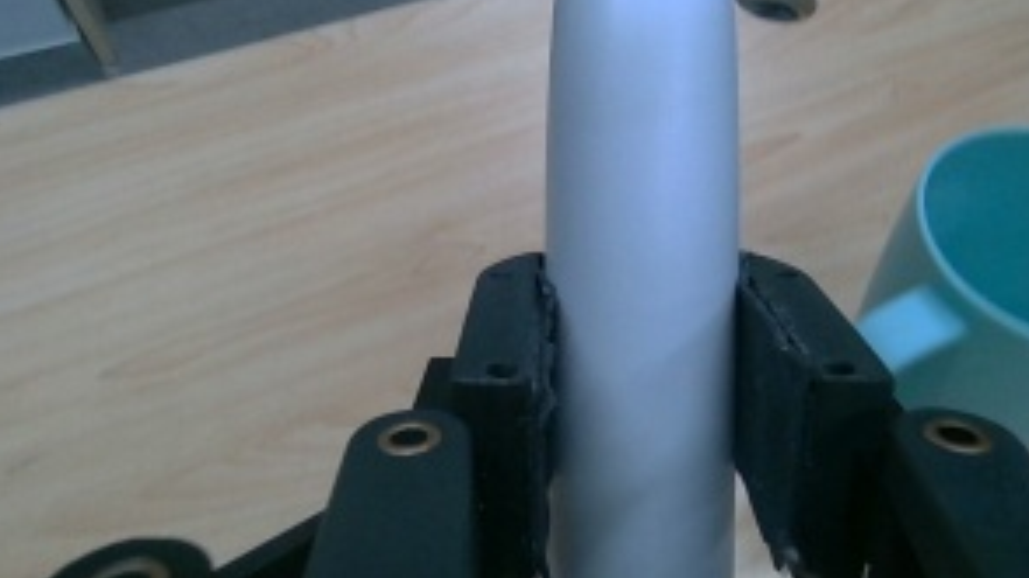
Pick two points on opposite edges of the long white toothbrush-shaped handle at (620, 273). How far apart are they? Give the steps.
Actual size ≈ 2.3 cm
Endpoints: (547, 273), (736, 273)
Size in the image = 736 − 547 = 189 px
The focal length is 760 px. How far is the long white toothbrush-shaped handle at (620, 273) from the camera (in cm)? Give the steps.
Distance = focal length × actual size / size in the image = 760 × 2.3 / 189 = 9.2 cm
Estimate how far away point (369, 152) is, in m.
0.362
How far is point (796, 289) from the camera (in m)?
0.091
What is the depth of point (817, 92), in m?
0.397
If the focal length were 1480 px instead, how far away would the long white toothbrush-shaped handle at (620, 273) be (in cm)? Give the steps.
Distance = focal length × actual size / size in the image = 1480 × 2.3 / 189 = 18.0 cm
